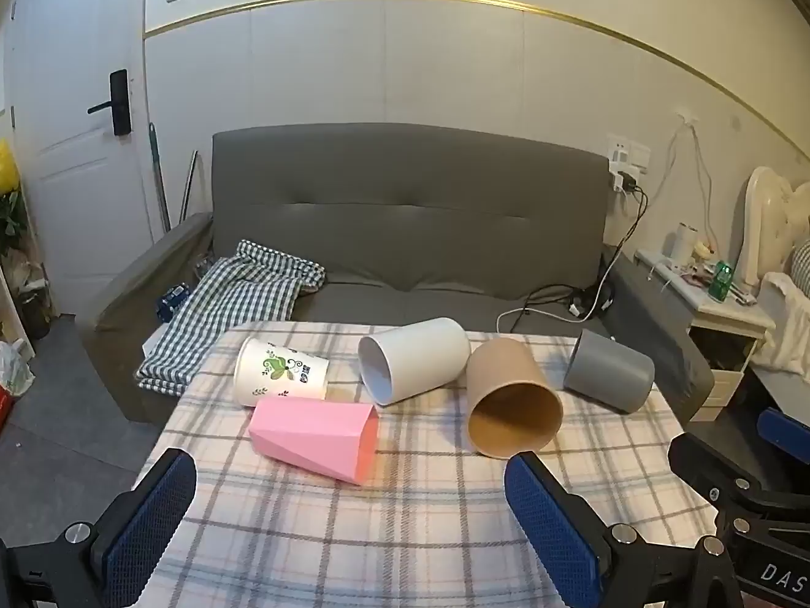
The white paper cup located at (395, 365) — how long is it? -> 116 millimeters
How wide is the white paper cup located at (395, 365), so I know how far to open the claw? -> 66 millimeters
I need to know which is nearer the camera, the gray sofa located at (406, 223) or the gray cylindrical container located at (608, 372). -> the gray cylindrical container
